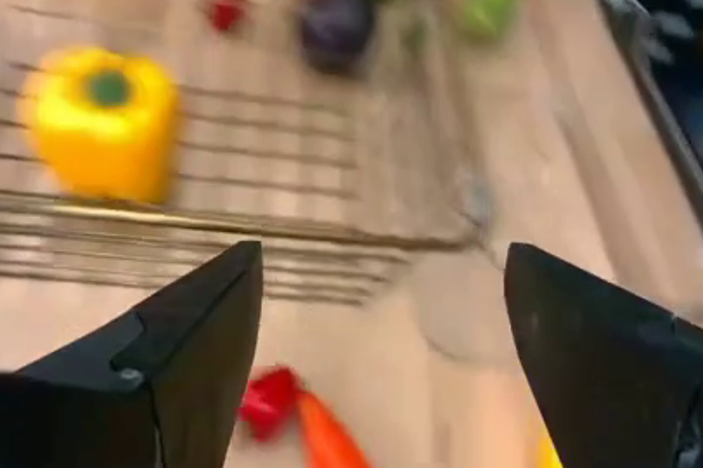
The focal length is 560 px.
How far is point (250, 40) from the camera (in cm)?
44.4
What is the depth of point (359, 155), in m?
0.395
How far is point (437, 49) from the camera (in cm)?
48.9
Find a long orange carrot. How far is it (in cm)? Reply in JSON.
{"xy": [328, 451], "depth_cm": 25.6}
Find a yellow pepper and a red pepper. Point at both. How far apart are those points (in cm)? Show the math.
Yellow pepper: pixel (97, 104), depth ≈ 27.8 cm
Red pepper: pixel (270, 397), depth ≈ 25.8 cm
Gap in the image plane ≈ 16.4 cm
Depth gap = 27.8 − 25.8 = 2.0 cm
Straight-line distance = √(gap in the image plane² + depth gap²) = √(16.4² + 2.0²) = 16.5 cm
